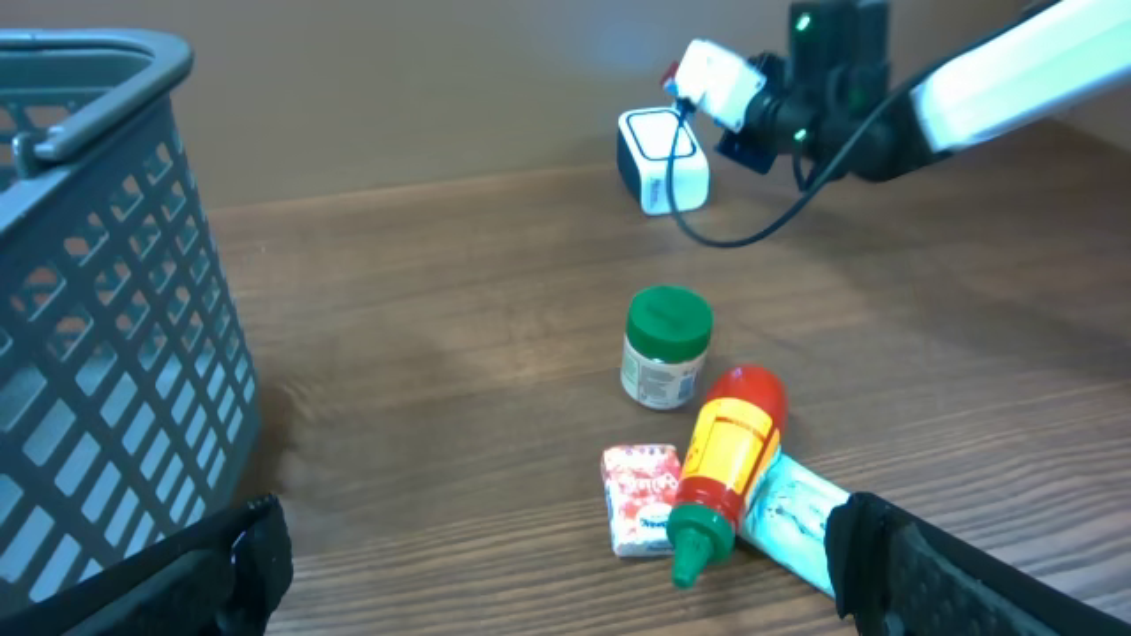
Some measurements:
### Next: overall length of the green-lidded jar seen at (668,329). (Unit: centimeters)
Approximately 9.8 cm.

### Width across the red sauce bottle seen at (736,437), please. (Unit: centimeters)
Approximately 4.8 cm.

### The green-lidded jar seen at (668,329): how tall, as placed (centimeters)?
Approximately 8.3 cm.

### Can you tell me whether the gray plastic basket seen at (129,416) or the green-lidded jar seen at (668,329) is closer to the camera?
The gray plastic basket.

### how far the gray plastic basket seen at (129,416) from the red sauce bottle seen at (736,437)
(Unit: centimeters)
Approximately 34.6 cm.

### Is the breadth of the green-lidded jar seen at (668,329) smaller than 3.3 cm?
No.

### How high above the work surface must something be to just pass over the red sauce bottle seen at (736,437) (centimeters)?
Approximately 6.3 cm.

